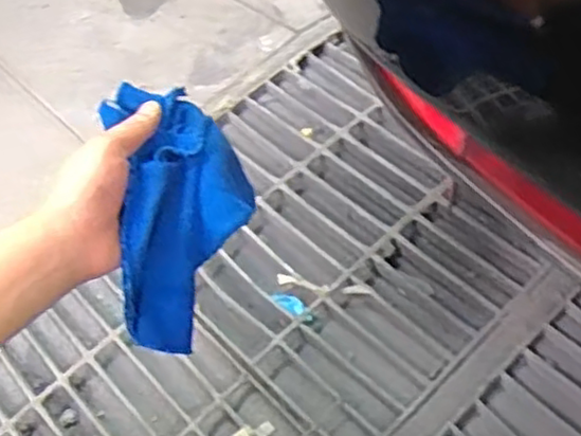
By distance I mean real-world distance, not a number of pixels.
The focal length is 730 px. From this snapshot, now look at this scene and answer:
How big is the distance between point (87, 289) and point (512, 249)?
1.893 ft

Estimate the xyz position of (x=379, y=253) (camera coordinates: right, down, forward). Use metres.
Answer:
(0.117, 0.047, 0.966)

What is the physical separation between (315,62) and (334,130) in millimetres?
154

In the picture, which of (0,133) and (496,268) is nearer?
(496,268)

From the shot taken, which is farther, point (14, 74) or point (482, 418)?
point (14, 74)

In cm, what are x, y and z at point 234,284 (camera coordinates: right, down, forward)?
(-7.7, 9.1, 101.0)

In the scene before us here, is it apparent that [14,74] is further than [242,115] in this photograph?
Yes

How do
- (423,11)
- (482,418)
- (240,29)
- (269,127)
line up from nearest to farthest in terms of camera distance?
(423,11), (482,418), (269,127), (240,29)

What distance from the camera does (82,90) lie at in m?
1.306

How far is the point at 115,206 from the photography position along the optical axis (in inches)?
19.04

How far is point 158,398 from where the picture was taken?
0.937m

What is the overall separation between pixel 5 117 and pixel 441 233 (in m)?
0.813

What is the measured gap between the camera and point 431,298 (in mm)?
934

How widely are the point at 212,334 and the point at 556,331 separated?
0.419 meters

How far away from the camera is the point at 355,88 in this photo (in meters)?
1.163

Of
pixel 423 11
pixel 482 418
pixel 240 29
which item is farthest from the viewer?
pixel 240 29

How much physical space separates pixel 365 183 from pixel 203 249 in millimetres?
565

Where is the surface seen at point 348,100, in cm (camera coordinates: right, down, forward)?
(9.1, -18.4, 114.6)

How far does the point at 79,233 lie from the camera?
464 millimetres

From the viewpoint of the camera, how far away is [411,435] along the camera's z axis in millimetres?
815

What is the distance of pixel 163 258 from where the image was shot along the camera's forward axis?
50.4 centimetres

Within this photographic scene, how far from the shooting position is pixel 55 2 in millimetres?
1434

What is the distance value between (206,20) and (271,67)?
0.198 meters
